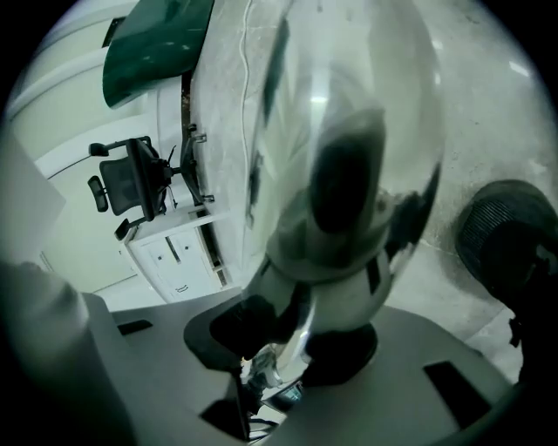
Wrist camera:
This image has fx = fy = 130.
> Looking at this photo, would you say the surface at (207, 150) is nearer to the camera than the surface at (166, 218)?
yes
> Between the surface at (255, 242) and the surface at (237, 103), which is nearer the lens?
surface at (237, 103)
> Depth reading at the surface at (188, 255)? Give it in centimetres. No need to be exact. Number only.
103
